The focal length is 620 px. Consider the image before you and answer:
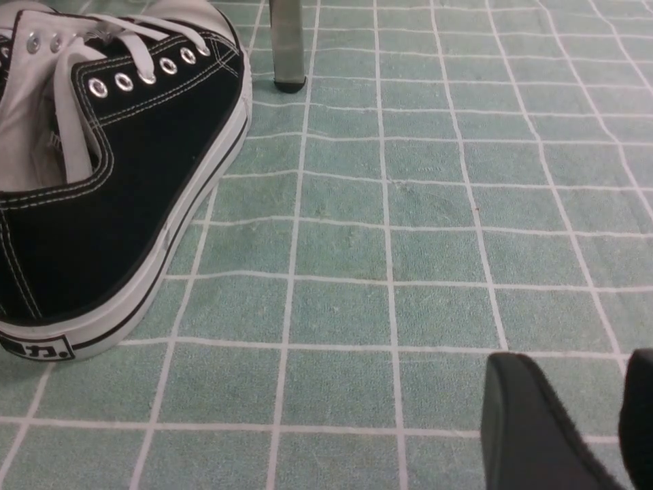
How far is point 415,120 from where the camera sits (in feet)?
1.372

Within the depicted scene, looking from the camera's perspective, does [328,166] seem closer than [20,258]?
No

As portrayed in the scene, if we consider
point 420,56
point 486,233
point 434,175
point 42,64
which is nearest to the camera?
point 42,64

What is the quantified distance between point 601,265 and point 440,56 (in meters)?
0.241

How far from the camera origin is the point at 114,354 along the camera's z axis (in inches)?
10.89

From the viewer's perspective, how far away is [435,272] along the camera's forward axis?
0.308 m

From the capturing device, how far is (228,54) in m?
0.353

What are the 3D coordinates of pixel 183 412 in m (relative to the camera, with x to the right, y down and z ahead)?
(-0.059, 0.069, 0.253)

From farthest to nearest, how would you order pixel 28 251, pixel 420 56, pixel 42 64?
1. pixel 420 56
2. pixel 42 64
3. pixel 28 251

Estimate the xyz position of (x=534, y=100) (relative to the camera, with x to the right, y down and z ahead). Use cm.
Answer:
(14.5, -10.1, 43.3)

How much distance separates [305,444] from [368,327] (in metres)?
0.065

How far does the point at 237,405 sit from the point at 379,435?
60 millimetres

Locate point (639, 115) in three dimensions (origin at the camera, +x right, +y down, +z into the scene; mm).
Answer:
(209, -86, 414)

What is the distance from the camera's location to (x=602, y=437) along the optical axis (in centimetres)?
23.7

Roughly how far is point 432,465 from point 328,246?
5.15 inches

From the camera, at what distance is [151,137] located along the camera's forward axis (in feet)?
0.938

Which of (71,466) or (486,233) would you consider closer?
(71,466)

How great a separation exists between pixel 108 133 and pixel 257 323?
10.6 cm

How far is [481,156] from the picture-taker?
384 millimetres

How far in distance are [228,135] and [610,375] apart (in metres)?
0.233

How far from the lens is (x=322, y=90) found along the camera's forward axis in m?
0.452

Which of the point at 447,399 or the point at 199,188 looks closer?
the point at 447,399

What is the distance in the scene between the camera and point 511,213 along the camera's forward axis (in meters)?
0.341
